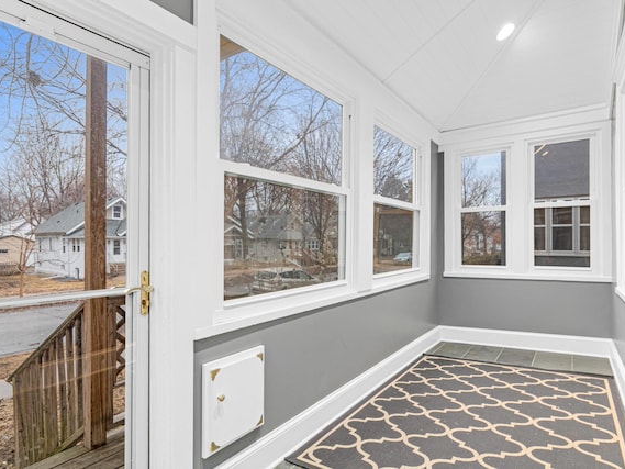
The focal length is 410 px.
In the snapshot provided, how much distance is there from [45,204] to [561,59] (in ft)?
13.6

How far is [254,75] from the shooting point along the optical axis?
217cm

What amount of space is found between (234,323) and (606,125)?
4104 mm

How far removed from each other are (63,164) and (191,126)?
0.49 meters

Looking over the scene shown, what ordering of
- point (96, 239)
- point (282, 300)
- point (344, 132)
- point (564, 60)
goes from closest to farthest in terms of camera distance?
point (96, 239) < point (282, 300) < point (344, 132) < point (564, 60)

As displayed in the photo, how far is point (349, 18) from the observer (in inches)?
98.7

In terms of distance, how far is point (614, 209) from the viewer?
386 cm

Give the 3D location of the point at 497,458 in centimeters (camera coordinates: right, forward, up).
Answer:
(99, 223, -121)

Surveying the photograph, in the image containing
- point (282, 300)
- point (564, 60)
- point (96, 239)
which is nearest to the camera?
point (96, 239)

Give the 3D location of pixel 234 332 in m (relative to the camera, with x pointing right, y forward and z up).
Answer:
(-0.37, 1.96, -0.46)

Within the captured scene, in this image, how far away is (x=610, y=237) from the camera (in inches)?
156

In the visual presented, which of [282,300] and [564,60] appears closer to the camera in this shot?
[282,300]

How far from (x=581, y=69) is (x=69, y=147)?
4143 millimetres

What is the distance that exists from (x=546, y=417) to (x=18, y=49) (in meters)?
3.36

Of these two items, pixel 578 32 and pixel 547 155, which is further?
pixel 547 155

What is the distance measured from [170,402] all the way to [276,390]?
0.72 m

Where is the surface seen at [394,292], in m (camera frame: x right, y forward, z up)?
(0.73, 3.68, -0.52)

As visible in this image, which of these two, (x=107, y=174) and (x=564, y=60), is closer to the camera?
(x=107, y=174)

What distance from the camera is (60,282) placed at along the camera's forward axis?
56.3 inches

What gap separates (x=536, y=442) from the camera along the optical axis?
2.41 metres

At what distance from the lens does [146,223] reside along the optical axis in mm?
1644

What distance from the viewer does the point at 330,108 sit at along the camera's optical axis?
280cm

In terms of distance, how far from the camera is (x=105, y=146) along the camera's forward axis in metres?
1.56
